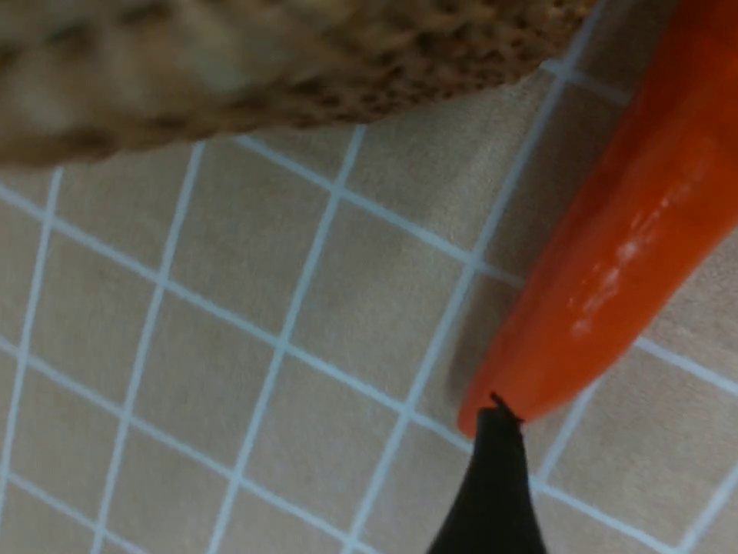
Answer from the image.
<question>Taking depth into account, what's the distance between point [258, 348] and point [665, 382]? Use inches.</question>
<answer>4.5 inches</answer>
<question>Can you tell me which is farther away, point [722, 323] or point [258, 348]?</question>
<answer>point [258, 348]</answer>
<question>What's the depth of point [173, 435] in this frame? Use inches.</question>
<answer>9.1 inches</answer>
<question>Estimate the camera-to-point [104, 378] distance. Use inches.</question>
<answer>9.2 inches</answer>
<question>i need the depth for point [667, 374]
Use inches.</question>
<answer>6.4 inches</answer>
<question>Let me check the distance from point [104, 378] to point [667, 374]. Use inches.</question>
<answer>6.8 inches</answer>
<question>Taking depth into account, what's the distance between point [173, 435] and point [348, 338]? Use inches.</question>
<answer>3.0 inches</answer>
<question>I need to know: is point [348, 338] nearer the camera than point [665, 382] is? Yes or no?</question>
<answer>no</answer>
